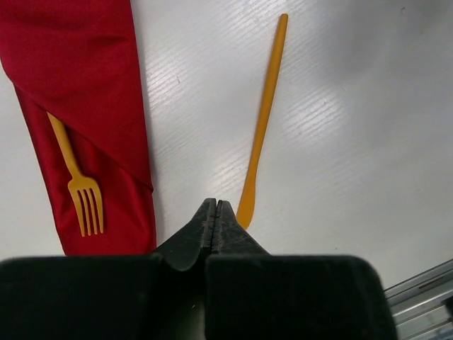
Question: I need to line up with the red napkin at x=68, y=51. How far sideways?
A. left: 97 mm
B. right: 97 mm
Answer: A

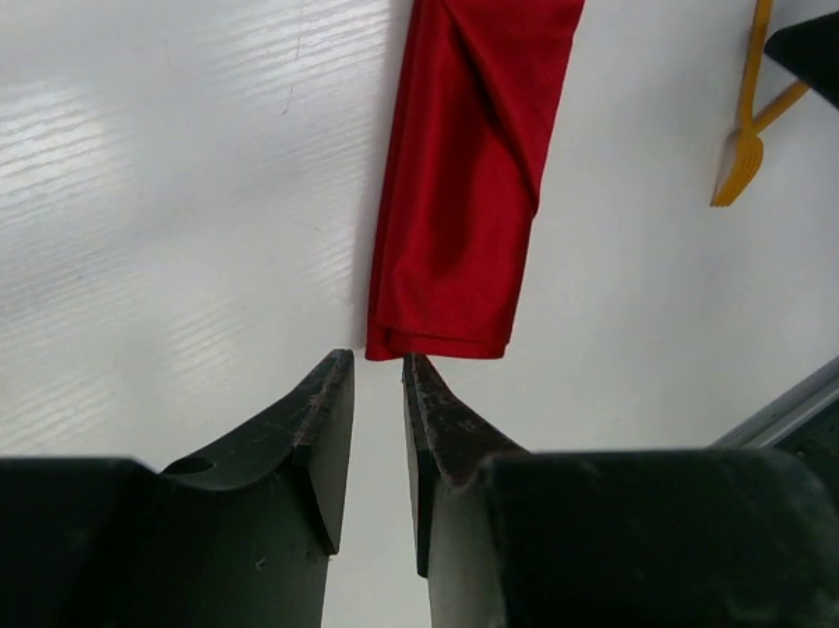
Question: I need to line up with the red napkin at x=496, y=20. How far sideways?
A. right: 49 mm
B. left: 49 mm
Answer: A

